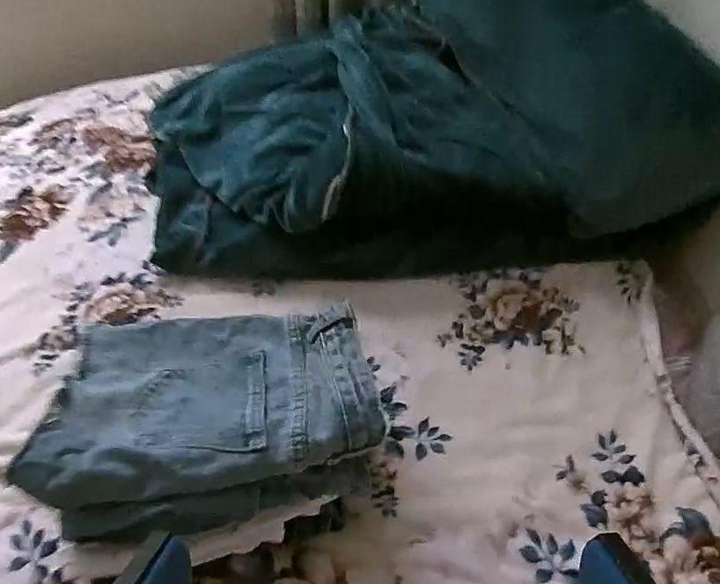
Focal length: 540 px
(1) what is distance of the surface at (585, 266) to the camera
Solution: ~31.5 in
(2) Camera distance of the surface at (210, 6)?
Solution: ~52.8 in
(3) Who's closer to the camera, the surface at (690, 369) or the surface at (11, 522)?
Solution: The surface at (11, 522)
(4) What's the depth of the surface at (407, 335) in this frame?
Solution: ~27.4 in
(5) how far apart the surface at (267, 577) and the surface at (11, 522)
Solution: ~12.1 in
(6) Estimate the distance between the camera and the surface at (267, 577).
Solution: ~18.3 in
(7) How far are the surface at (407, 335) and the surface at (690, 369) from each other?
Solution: ~16.5 in
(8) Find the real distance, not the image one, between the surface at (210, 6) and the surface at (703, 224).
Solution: ~52.4 in
